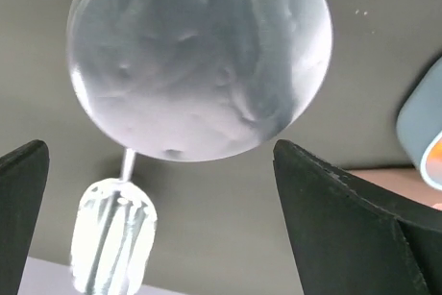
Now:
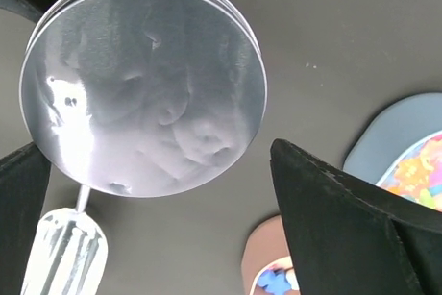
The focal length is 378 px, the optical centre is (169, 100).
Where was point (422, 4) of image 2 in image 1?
out of view
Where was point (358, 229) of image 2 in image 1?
on the gripper
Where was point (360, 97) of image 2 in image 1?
[418, 42]
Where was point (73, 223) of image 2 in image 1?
[118, 193]
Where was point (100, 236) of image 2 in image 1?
[146, 205]
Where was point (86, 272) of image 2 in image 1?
[135, 240]
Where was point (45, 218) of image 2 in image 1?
[91, 190]
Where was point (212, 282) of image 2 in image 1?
[260, 244]
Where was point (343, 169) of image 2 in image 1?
[398, 122]
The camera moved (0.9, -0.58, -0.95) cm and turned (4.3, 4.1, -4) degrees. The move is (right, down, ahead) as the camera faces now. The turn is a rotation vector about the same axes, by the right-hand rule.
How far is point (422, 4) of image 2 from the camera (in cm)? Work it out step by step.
Match in image 1: out of view, so can't triangulate
Depth ≈ 21.4 cm
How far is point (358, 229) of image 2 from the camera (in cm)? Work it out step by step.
Match in image 1: it moves with the camera, so can't triangulate
Depth ≈ 8.3 cm
